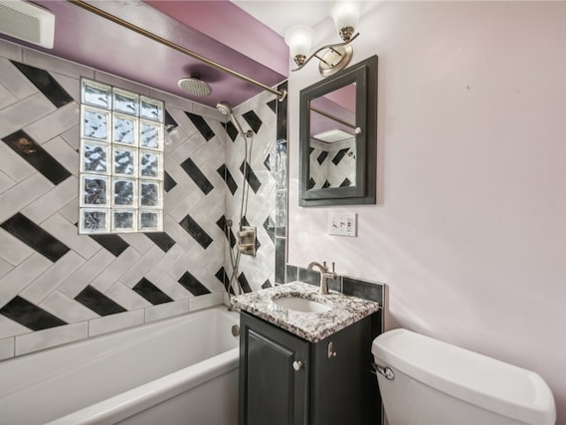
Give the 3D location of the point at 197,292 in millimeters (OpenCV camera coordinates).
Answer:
(-685, 632, 1998)

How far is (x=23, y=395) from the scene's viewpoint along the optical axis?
1.27 meters

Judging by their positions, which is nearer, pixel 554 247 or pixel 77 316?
pixel 554 247

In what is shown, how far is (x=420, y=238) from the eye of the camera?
3.46 ft

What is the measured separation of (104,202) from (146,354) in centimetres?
105

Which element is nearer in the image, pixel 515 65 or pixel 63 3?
pixel 515 65

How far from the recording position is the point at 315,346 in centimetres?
86

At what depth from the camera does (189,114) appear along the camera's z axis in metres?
1.95

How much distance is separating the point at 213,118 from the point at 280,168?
0.84m

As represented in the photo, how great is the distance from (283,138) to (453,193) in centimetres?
102

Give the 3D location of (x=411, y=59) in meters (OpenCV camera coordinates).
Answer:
(0.55, -0.66, 1.10)

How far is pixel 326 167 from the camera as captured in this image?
54.2 inches

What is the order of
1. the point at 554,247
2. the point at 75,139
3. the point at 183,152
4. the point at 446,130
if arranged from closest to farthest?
the point at 554,247 < the point at 446,130 < the point at 75,139 < the point at 183,152

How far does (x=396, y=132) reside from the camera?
114cm

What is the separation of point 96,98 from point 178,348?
5.80ft

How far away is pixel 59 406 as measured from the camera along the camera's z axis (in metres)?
1.34

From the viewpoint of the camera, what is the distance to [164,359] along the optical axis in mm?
1743

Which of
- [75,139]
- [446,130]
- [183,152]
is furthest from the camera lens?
[183,152]

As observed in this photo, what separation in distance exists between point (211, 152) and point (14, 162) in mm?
1150

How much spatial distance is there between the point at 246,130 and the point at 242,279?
45.7 inches

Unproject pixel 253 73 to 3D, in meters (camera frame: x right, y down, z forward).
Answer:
(-0.18, -0.85, 1.54)

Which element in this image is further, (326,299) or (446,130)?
(326,299)

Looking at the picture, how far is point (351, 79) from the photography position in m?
1.27
